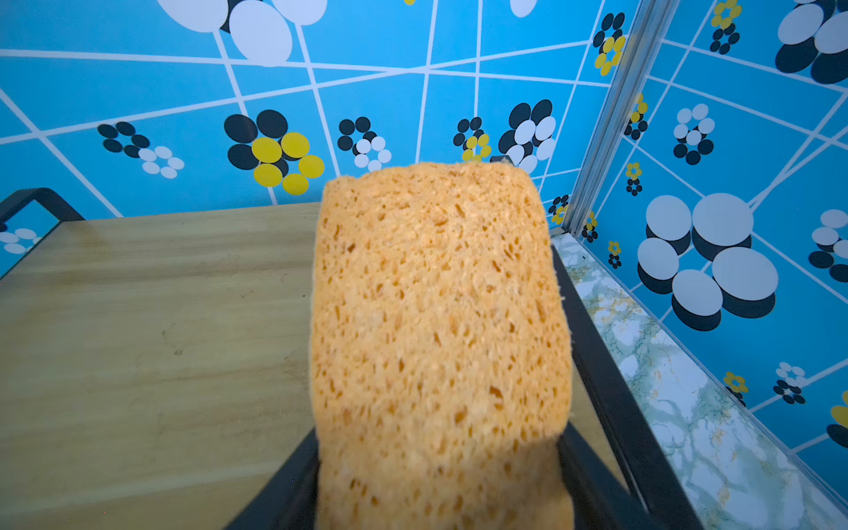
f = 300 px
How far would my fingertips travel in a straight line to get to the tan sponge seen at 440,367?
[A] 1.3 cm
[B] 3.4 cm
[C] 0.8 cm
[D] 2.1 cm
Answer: B
